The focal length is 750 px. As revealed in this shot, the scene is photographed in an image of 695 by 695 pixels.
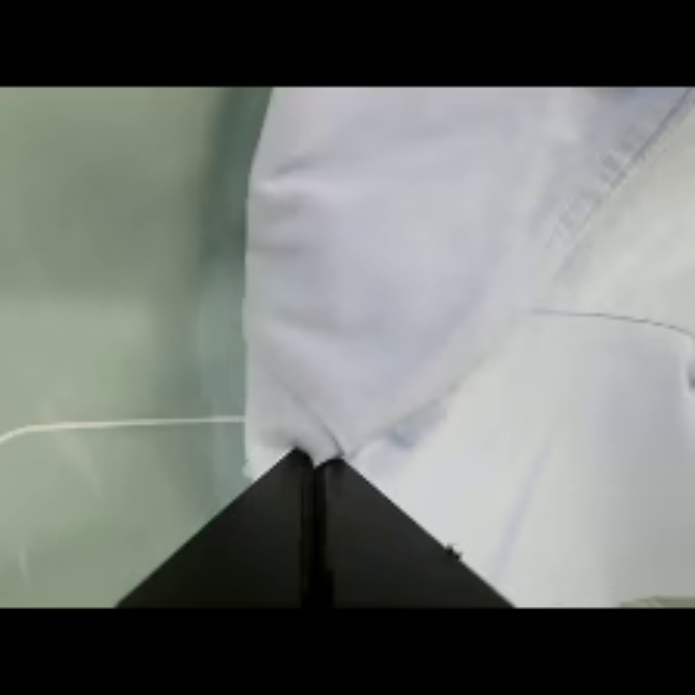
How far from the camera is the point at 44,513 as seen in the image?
19.6cm

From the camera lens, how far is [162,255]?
180mm

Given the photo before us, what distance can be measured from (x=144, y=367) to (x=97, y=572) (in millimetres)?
63

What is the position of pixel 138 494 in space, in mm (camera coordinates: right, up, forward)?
(-51, -37, 203)

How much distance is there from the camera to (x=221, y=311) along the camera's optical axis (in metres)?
0.19

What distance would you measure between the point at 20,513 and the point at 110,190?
0.09 meters

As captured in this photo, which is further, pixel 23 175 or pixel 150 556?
pixel 150 556

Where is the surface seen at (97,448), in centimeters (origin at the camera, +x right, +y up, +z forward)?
(-5.9, -2.3, 19.4)

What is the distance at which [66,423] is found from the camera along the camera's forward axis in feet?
0.62

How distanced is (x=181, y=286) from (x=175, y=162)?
30mm

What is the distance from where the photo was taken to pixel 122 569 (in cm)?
21.1

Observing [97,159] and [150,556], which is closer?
[97,159]

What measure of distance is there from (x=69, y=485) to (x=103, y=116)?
0.09 meters

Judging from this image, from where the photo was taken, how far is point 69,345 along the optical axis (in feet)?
0.59

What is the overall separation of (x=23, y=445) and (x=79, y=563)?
0.131 ft

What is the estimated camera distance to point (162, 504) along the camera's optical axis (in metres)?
0.21

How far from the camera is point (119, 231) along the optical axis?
0.569 feet

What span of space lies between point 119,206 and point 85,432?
0.06 metres

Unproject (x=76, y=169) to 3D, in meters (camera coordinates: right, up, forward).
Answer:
(-0.055, 0.042, 0.164)

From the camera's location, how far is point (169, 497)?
20.7 cm
